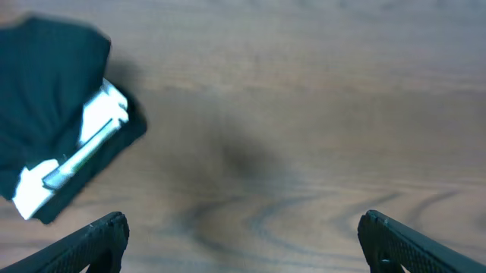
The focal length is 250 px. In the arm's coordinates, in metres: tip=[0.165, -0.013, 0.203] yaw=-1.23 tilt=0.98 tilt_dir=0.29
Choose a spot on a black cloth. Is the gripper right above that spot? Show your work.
Black cloth: at (55, 51)
Spot straight below the gripper: (230, 260)
Gap right in the picture ≈ -0.196 m
Gap up in the picture ≈ 0.188 m
Picture right, in the arm's axes = (cos(yaw), sin(yaw)) = (cos(-1.23), sin(-1.23)) = (0.334, -0.942)
Picture up, in the arm's axes = (-sin(yaw), cos(yaw)) = (0.942, 0.334)
Move = gap right * picture right + gap up * picture up = -0.196 * (0.334, -0.942) + 0.188 * (0.942, 0.334) = (0.112, 0.247) m
Goal = tip + move = (0.165, -0.013) + (0.112, 0.247) = (0.277, 0.234) m
Distance to move = sqrt(0.112^2 + 0.247^2) = 0.271 m
Lined up (within 0.02 m)? 0.271 >= 0.02, so no
